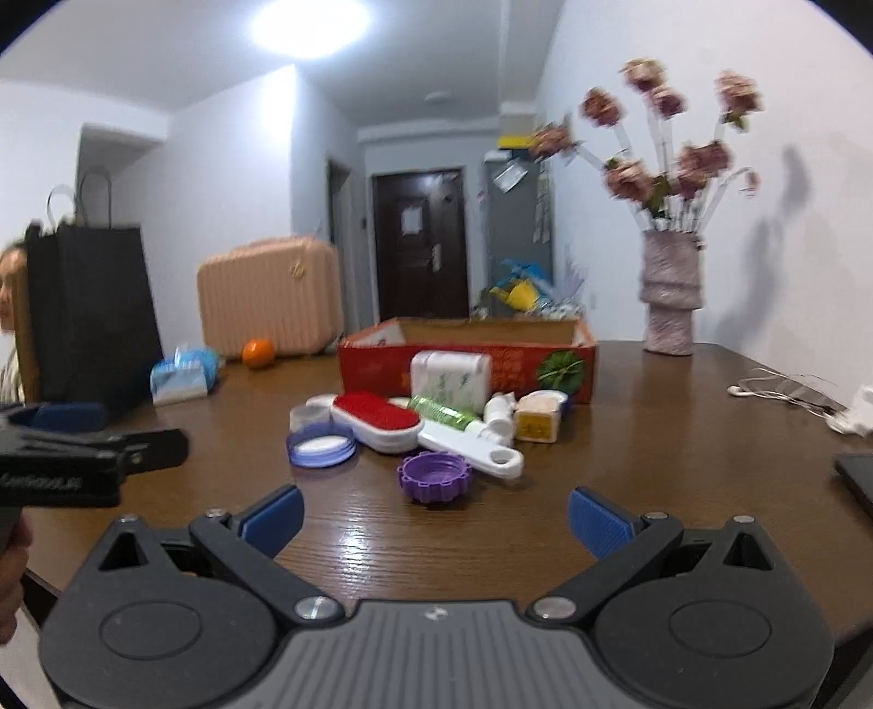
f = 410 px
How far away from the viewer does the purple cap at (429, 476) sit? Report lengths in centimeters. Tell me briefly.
Close to 30.0 cm.

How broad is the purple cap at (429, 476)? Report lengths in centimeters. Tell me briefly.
Best guess: 5.2 cm.

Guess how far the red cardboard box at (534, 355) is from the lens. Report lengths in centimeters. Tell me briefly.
It's 46.1 cm away.

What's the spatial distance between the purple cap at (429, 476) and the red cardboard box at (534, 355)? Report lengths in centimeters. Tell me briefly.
22.6 cm

